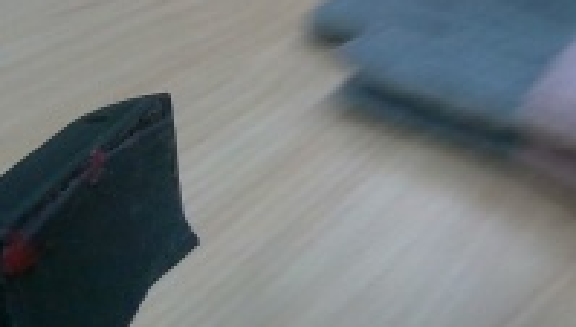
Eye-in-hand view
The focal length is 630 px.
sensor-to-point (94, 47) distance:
10.5 inches.
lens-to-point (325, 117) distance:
8.6 inches.
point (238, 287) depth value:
7.0 inches.
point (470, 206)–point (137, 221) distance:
4.7 inches.
